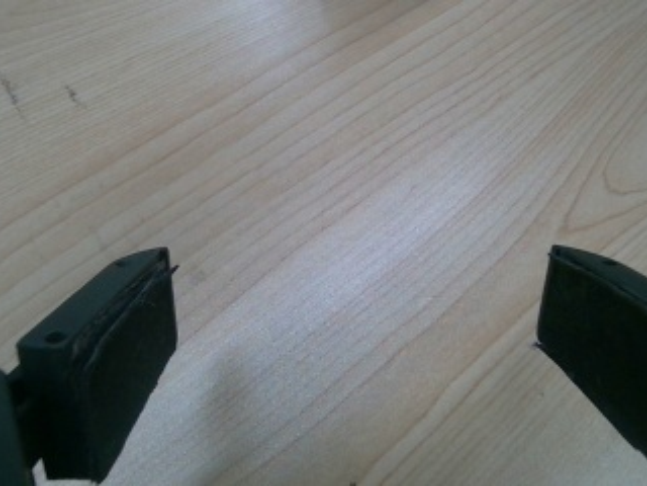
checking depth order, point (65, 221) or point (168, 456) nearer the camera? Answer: Point (168, 456) is nearer.
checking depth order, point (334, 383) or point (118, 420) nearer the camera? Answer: Point (118, 420) is nearer.
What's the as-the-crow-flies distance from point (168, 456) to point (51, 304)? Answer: Around 6.4 cm, point to point.
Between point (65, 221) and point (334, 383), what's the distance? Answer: 11.1 cm
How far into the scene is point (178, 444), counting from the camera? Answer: Approximately 12.7 cm.
